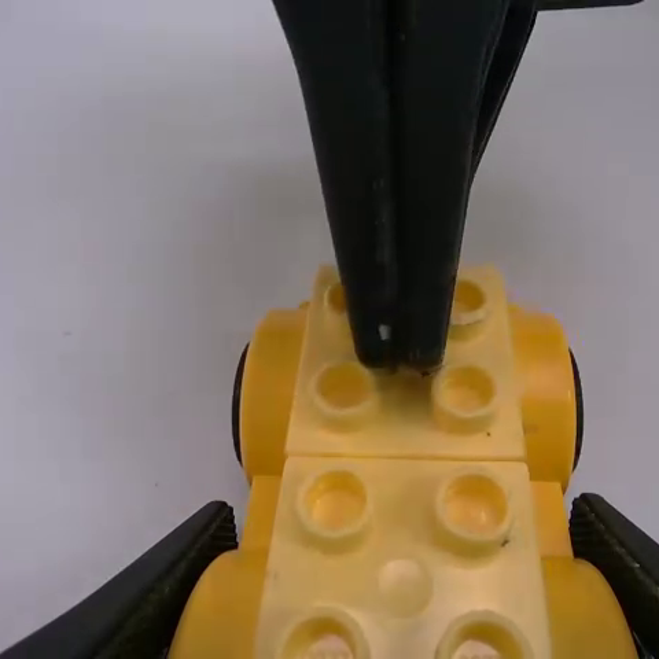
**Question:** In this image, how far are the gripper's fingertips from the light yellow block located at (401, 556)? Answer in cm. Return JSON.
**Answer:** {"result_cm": 3.5}

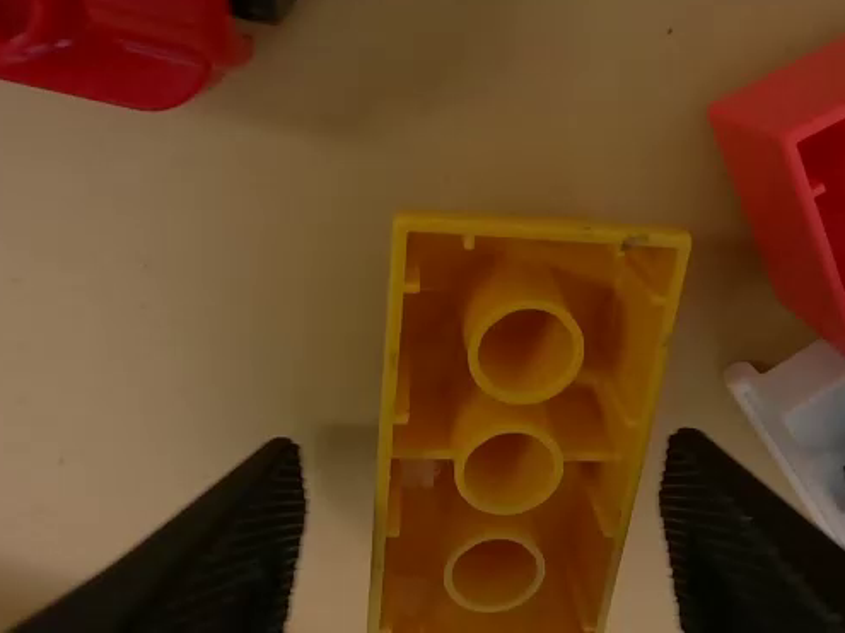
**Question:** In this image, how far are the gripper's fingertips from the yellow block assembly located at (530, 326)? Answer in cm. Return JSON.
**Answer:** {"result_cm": 2.5}

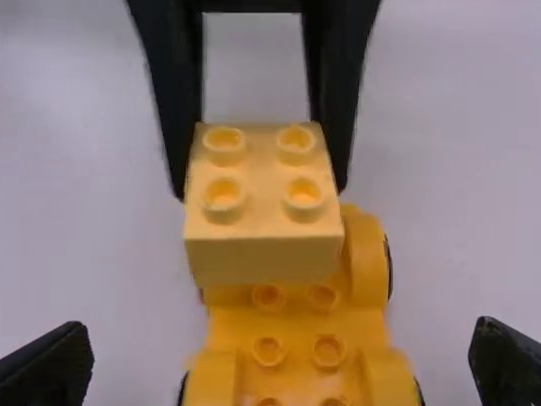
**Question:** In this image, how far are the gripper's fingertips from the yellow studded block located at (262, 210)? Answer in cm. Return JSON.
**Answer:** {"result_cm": 3.4}

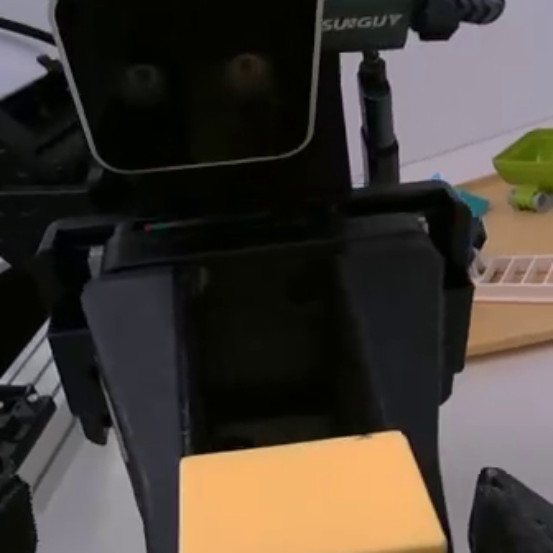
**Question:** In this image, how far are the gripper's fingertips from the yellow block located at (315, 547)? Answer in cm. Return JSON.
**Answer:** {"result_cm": 1.9}

